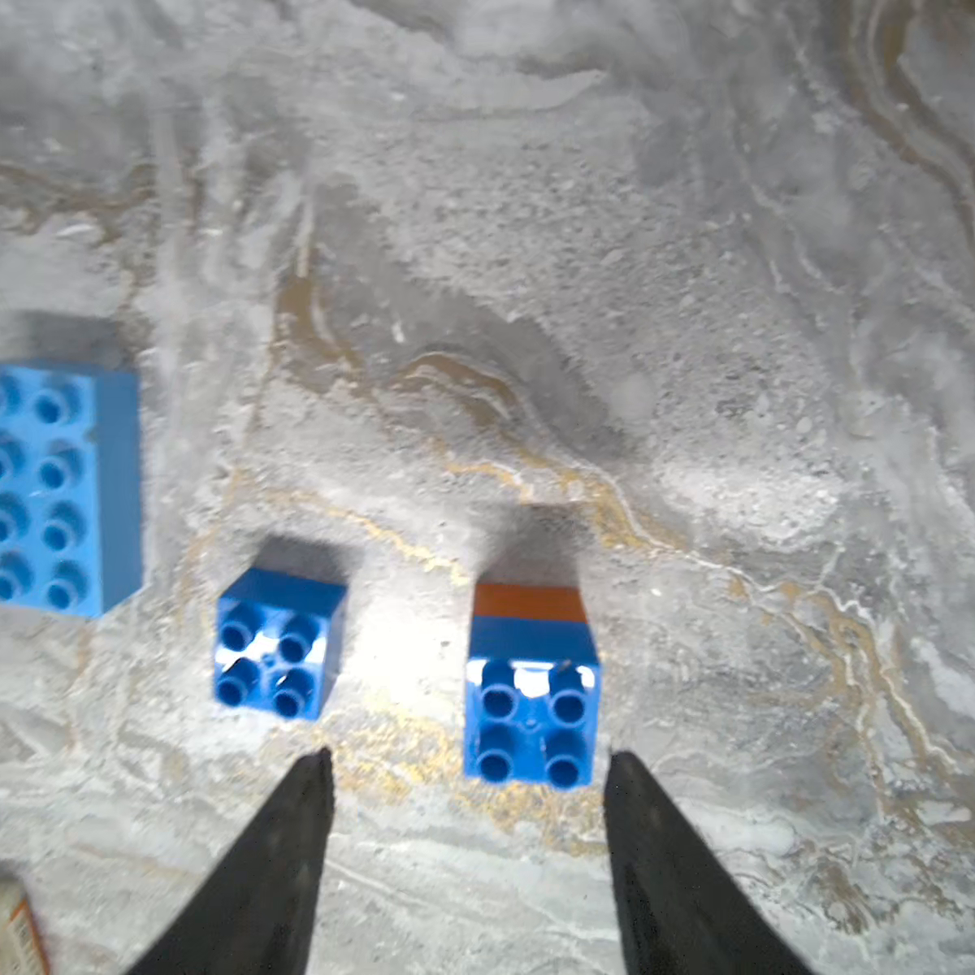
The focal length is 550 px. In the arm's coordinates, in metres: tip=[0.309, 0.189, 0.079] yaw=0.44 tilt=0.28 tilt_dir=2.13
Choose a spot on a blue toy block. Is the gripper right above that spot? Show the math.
Blue toy block: at (530, 717)
Where the gripper would land: (479, 688)
Error right in the picture ≈ 0.012 m
Error up in the picture ≈ -0.008 m
Picture right, in the arm's axes = (cos(yaw), sin(yaw)) = (cos(0.44), sin(0.44)) = (0.905, 0.426)
Picture up, in the arm's axes = (-sin(yaw), cos(yaw)) = (-0.426, 0.905)
Move = error right * picture right + error up * picture up = 0.012 * (0.905, 0.426) + (-0.008) * (-0.426, 0.905) = (0.014, -0.002) m
New position = tip + move = (0.309, 0.189) + (0.014, -0.002) = (0.323, 0.187) m
Distance to move = sqrt(0.014^2 + (-0.002)^2) = 0.014 m
Lined up (within 0.02 m)? 0.014 < 0.02, so yes
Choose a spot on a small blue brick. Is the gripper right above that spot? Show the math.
Small blue brick: at (278, 646)
Where the gripper would land: (479, 688)
Error right in the picture ≈ -0.055 m
Error up in the picture ≈ -0.002 m
Picture right, in the arm's axes = (cos(yaw), sin(yaw)) = (cos(0.44), sin(0.44)) = (0.905, 0.426)
Picture up, in the arm's axes = (-sin(yaw), cos(yaw)) = (-0.426, 0.905)
Move = error right * picture right + error up * picture up = -0.055 * (0.905, 0.426) + (-0.002) * (-0.426, 0.905) = (-0.049, -0.025) m
New position = tip + move = (0.309, 0.189) + (-0.049, -0.025) = (0.260, 0.164) m
Distance to move = sqrt((-0.049)^2 + (-0.025)^2) = 0.055 m
Lined up (within 0.02 m)? 0.055 >= 0.02, so no
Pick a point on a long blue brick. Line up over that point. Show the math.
Long blue brick: at (55, 490)
Where the gripper would land: (479, 688)
Error right in the picture ≈ -0.110 m
Error up in the picture ≈ 0.038 m
Picture right, in the arm's axes = (cos(yaw), sin(yaw)) = (cos(0.44), sin(0.44)) = (0.905, 0.426)
Picture up, in the arm's axes = (-sin(yaw), cos(yaw)) = (-0.426, 0.905)
Move = error right * picture right + error up * picture up = -0.110 * (0.905, 0.426) + 0.038 * (-0.426, 0.905) = (-0.116, -0.012) m
New position = tip + move = (0.309, 0.189) + (-0.116, -0.012) = (0.193, 0.177) m
Distance to move = sqrt((-0.116)^2 + (-0.012)^2) = 0.117 m
Lined up already (within 0.02 m)? 0.117 >= 0.02, so no
